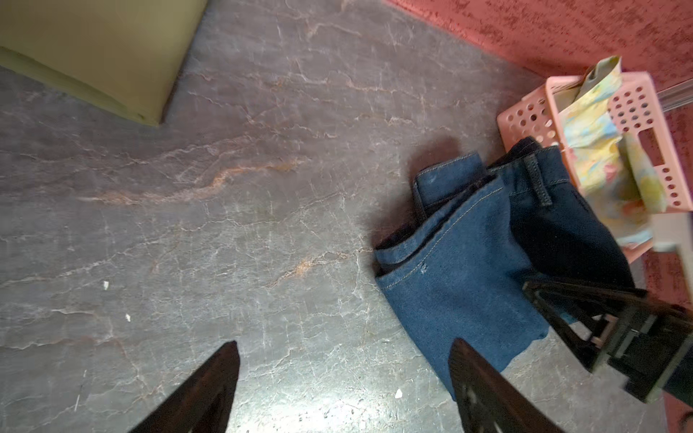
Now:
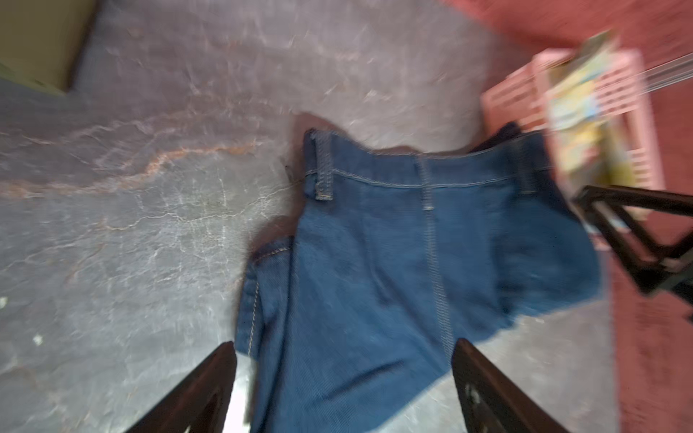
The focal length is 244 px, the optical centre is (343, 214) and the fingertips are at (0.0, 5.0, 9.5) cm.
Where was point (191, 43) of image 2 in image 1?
[249, 83]
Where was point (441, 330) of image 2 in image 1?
[470, 336]
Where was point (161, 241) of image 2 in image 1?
[221, 242]
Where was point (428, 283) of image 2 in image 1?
[450, 290]
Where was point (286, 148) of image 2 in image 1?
[321, 166]
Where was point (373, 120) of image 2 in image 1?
[396, 141]
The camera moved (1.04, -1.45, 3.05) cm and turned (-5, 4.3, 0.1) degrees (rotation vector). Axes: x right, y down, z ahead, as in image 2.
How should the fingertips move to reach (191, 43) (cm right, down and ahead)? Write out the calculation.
In image 1: (249, 83)
Lens distortion: small
Without the rotation = (249, 83) rotated by (5, -4.3, -0.1) degrees = (221, 49)
Parallax in x = 221 − 191 = 30 px
Pixels from centre = 221 − 343 = -122 px
Depth = (focal length × move right − pixels from centre × move ahead) ÷ parallax = (244 × 1.04 − (-122) × 3.05) ÷ 30 = (253.76 − (-372.1)) ÷ 30 = 625.86 ÷ 30 = 20.9 cm
Right of the camera ≈ -13.1 cm
Down from the camera ≈ -13.8 cm
Offset = (right, down, depth) − fingertips = (-13.1, -13.8, 20.9) − (0.0, 5.0, 9.5) = (-13.1, -18.8, 11.4) cm
If I closed now, would that point be between the fingertips? no
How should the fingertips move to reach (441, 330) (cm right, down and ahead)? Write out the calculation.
In image 1: (470, 336)
Lens distortion: small
Without the rotation = (470, 336) rotated by (5, -4.3, -0.1) degrees = (444, 307)
Parallax in y = 307 − 330 = -23 px
Pixels from centre = 307 − 214 = 93 px
Depth = (focal length × move down − pixels from centre × move ahead) ÷ parallax = (244 × (-1.45) − 93 × 3.05) ÷ (-23) = (-353.8 − 283.65) ÷ (-23) = -637.45 ÷ (-23) = 27.7 cm
Right of the camera ≈ 11.1 cm
Down from the camera ≈ 12.4 cm
Offset = (right, down, depth) − fingertips = (11.1, 12.4, 27.7) − (0.0, 5.0, 9.5) = (11.1, 7.4, 18.2) cm
If I closed now, would that point be between the fingertips? no
